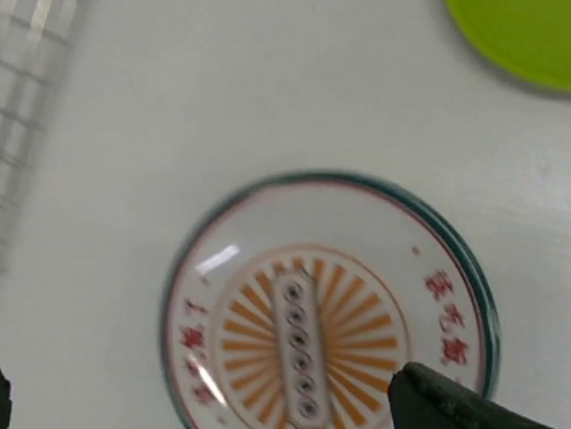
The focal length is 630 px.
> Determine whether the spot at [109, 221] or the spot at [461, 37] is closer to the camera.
spot at [461, 37]
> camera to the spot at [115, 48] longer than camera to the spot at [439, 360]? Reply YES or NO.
YES
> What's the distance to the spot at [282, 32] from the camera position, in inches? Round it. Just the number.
15
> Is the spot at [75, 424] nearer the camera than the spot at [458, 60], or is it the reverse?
spot at [458, 60]
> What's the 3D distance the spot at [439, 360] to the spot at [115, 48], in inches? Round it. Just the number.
11
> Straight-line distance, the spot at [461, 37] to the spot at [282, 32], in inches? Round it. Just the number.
4
